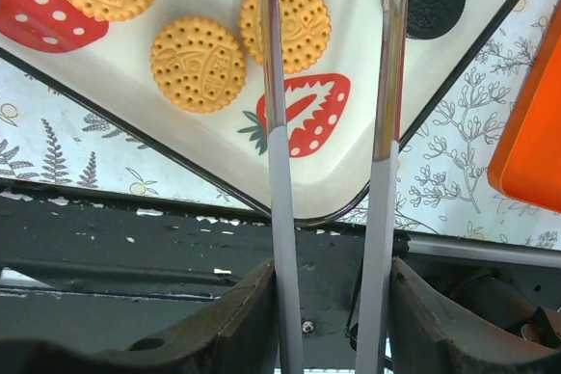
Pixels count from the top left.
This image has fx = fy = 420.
Question: Forward distance along the approach axis, fingertips to the tray at (101, 72) (metres)?
Answer: 0.115m

Question: Forward distance along the approach axis, fingertips to the golden cookie at (198, 55) (metres)?
Answer: 0.119m

Question: What is the lateral distance, with direction, from the gripper tips to the tray at (101, 72) (metres)?
Answer: 0.122m left

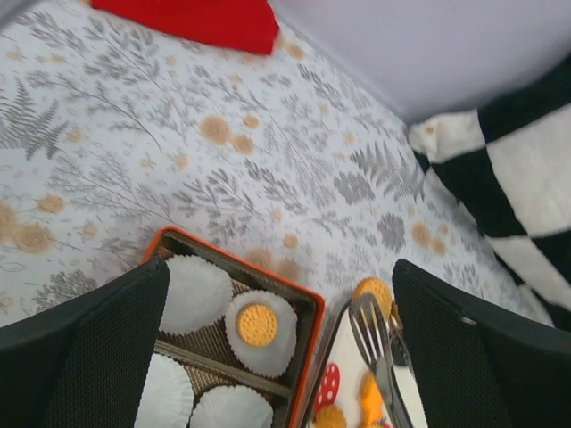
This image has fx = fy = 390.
Question: Forward distance along the approach axis, fingertips to the golden cookie at (258, 320) (metres)?
Answer: 0.109m

Question: What is the lateral distance, with direction, from the gripper tips to the golden cookie at (258, 320) (metres)?
Answer: 0.031m left

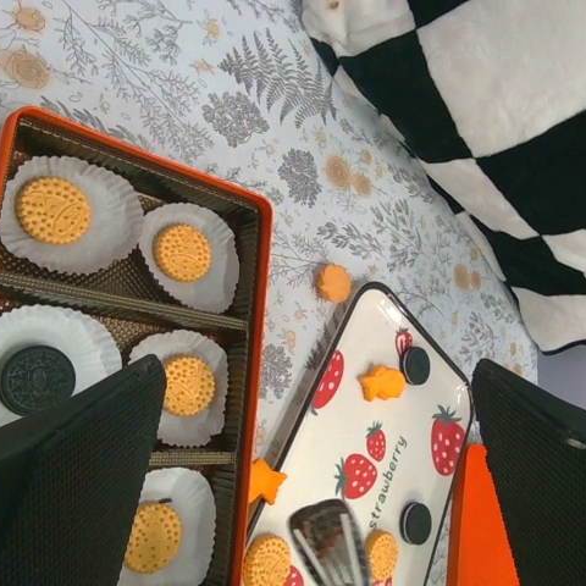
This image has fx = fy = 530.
Question: Forward distance along the approach axis, fingertips to the tray at (117, 293) (metres)?
Answer: 0.150m

Question: What is the lateral distance, with direction, from the gripper tips to the tray at (117, 293) (metres)?
Answer: 0.141m left

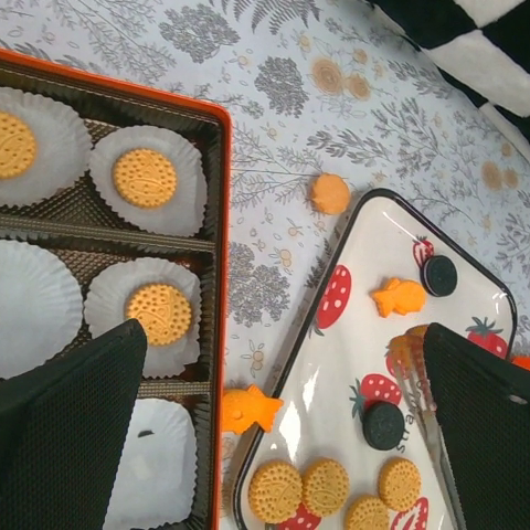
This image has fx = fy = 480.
Question: Forward distance along the approach axis, fingertips to the strawberry-print plate at (337, 378) (metres)?
Answer: 0.129m

Question: What is the lateral distance, with direction, from the gripper tips to the strawberry-print plate at (337, 378) (metres)?
Answer: 0.044m right

